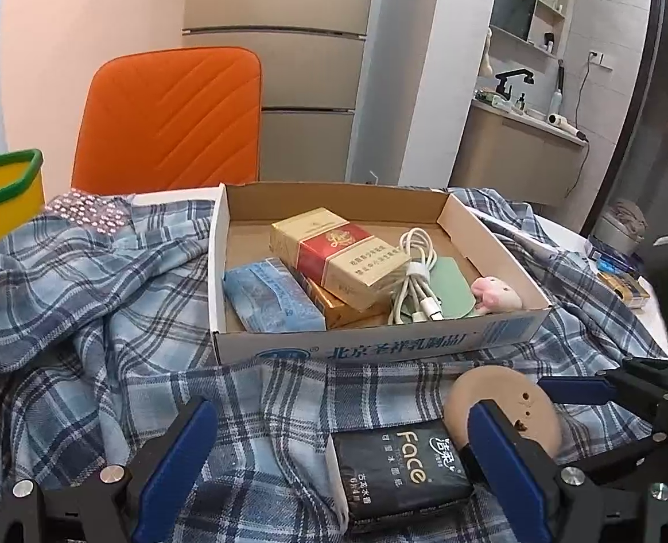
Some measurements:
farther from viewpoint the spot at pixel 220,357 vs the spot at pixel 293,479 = spot at pixel 220,357
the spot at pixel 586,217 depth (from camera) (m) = 1.62
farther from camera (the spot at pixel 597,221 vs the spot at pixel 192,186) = spot at pixel 597,221
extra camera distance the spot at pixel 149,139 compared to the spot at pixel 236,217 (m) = 0.20
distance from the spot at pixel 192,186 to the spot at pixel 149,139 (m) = 0.12
